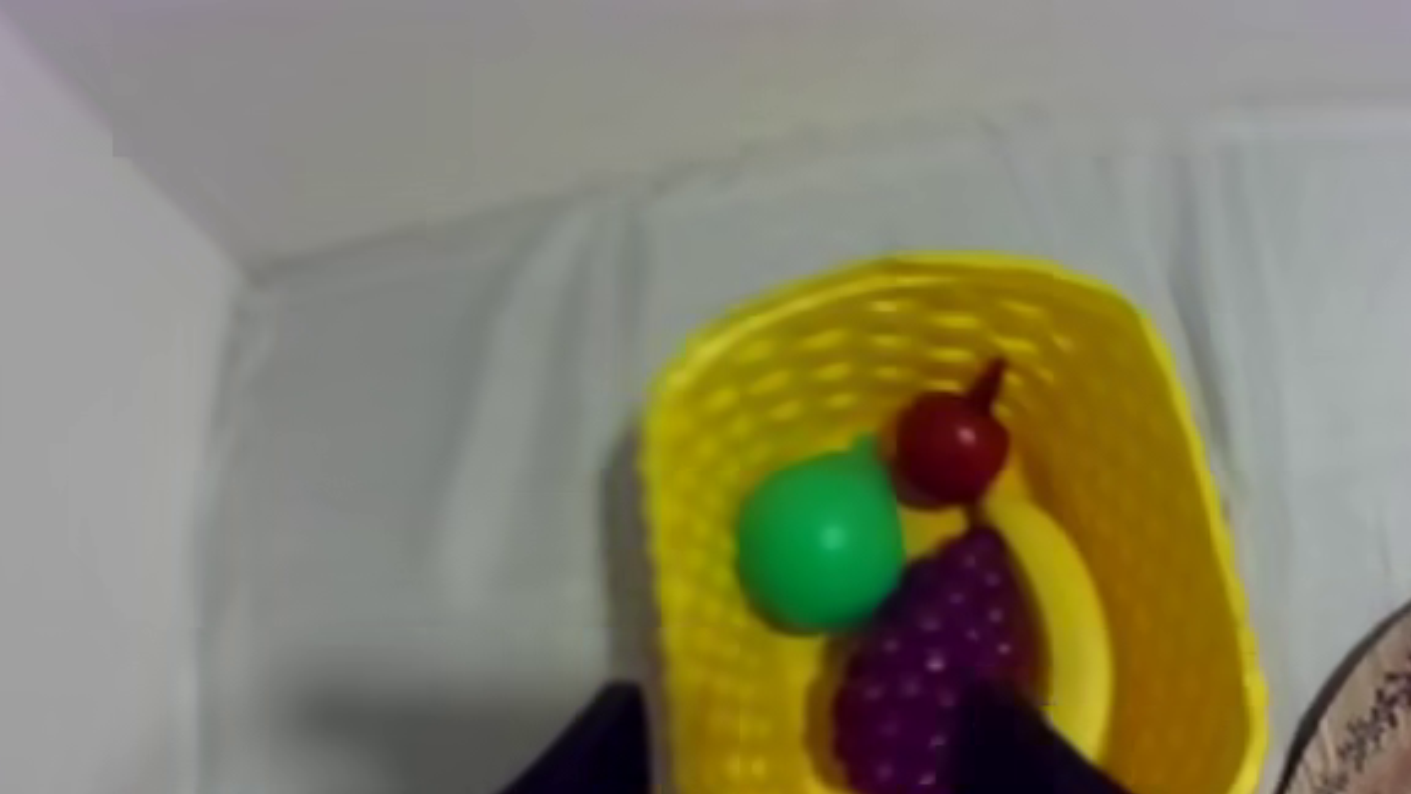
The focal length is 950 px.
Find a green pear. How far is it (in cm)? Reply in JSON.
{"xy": [816, 545], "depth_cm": 36.6}
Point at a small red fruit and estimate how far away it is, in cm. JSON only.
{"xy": [954, 447], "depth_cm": 39.2}
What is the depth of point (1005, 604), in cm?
36.9
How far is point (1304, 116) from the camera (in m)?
0.479
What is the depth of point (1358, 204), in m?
0.452
